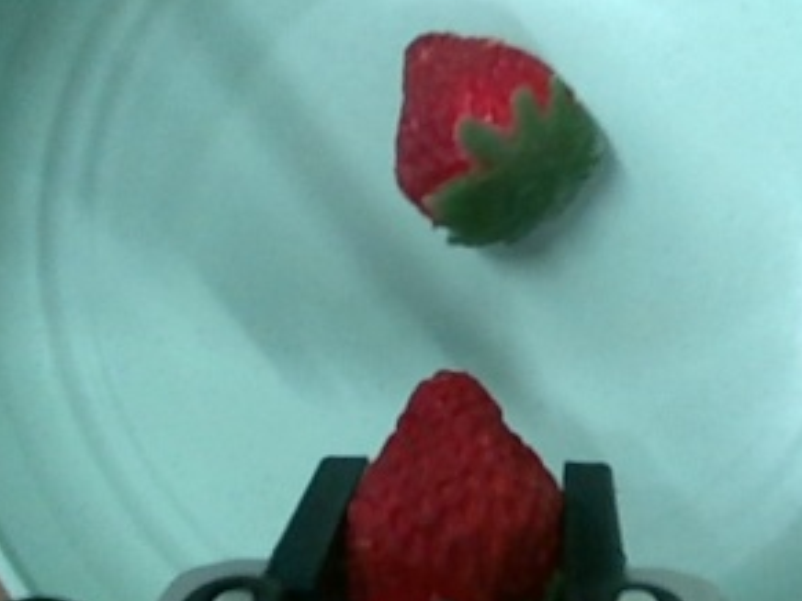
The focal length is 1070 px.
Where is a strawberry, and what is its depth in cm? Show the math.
Pixel: (453, 522)
Edges: (348, 515), (563, 515)
Size in the image = 563 − 348 = 215 px
Physical size ≈ 2.8 cm
Distance from the camera = focal length × physical size ÷ size in the image = 1070 × 2.8 ÷ 215 = 13.9 cm
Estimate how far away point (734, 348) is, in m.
0.185
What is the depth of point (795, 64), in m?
0.178
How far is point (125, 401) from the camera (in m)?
0.192
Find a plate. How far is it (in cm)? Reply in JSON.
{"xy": [56, 39], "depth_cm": 17.8}
